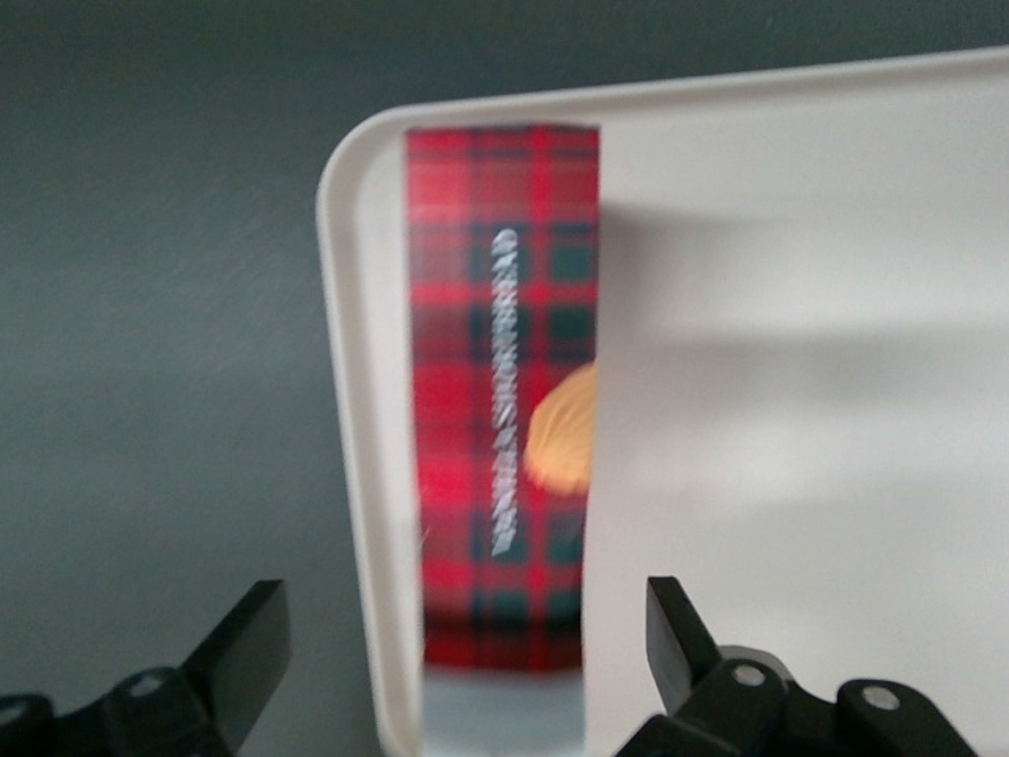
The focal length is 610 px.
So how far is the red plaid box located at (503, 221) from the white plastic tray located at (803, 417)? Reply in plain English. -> Around 15.6 centimetres.
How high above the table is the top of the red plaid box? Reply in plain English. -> It reaches 9.7 centimetres.
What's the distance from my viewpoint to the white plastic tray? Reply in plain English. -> The white plastic tray sits about 23.0 centimetres away.
